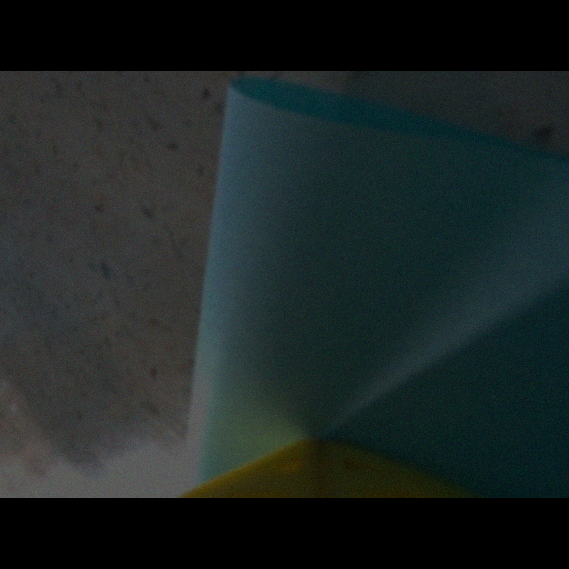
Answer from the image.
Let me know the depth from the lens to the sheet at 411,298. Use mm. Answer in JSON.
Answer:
{"answer_mm": 69}
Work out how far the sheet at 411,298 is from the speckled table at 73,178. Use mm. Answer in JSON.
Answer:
{"answer_mm": 96}
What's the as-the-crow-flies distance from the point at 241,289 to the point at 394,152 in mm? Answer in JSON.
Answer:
{"answer_mm": 41}
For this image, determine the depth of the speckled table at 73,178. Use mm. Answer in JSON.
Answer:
{"answer_mm": 124}
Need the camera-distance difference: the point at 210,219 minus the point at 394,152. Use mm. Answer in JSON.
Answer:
{"answer_mm": 32}
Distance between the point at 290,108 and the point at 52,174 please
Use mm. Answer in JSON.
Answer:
{"answer_mm": 86}
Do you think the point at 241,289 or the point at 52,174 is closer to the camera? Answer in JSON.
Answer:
{"answer": "point at 241,289"}
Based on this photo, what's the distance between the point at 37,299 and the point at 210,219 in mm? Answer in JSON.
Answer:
{"answer_mm": 90}
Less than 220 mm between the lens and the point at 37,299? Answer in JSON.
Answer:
{"answer": true}
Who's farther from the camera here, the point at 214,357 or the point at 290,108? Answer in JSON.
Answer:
{"answer": "point at 214,357"}
